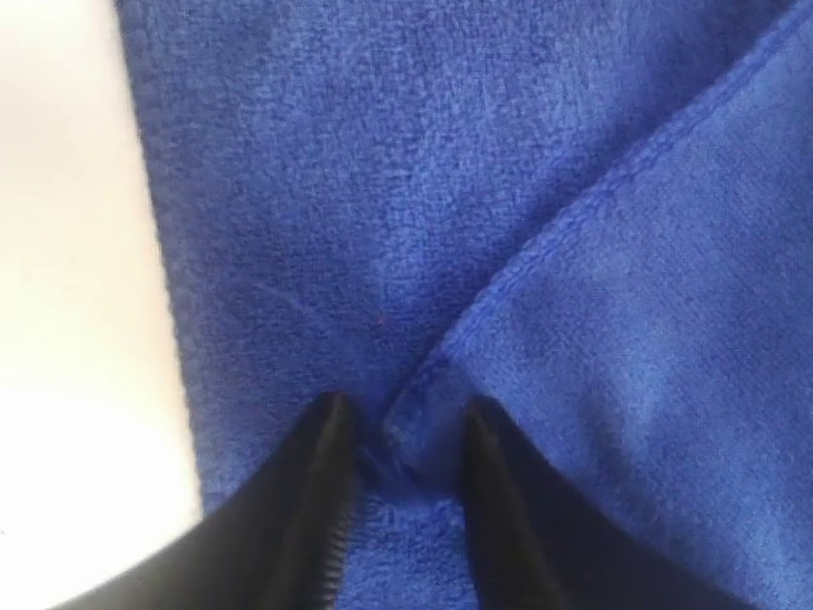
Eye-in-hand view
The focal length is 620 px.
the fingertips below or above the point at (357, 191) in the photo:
Below.
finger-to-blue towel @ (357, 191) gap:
50 mm.
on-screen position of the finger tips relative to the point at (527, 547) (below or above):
Above.
